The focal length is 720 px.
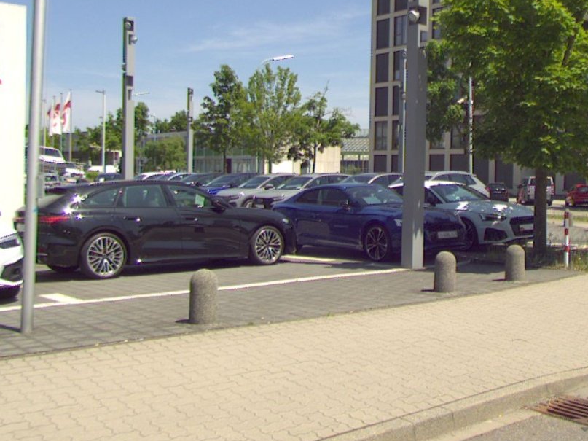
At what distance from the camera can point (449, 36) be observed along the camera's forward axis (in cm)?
1220

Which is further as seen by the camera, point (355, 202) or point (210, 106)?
point (210, 106)

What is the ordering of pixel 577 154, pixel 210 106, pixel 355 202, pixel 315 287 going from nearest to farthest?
pixel 315 287 → pixel 577 154 → pixel 355 202 → pixel 210 106

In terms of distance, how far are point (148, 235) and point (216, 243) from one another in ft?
3.84

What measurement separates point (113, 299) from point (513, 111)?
771 centimetres

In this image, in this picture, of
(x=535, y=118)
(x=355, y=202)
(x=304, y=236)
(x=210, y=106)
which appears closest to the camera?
(x=535, y=118)

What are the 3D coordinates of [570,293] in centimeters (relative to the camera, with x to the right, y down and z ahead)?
(331, 84, 855)

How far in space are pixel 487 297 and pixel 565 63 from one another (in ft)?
17.4

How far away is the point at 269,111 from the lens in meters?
35.3

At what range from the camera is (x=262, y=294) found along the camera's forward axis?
8.46 metres

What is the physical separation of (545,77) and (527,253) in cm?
302

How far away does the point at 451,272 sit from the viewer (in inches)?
419

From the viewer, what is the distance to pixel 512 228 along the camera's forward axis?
45.4 ft

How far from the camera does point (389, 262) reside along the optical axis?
12190 mm

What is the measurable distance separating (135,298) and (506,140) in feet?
21.5

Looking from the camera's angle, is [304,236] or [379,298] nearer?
[379,298]

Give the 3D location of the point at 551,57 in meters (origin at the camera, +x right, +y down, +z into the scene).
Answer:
(4.26, -2.59, 11.65)

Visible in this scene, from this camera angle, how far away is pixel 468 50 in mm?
10859

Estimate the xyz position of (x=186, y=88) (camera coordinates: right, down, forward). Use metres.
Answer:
(-5.79, -6.90, 39.39)

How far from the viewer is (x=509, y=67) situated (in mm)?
12145

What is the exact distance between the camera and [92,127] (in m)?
77.2

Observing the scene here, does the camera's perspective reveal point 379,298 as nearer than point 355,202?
Yes

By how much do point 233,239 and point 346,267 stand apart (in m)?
1.97
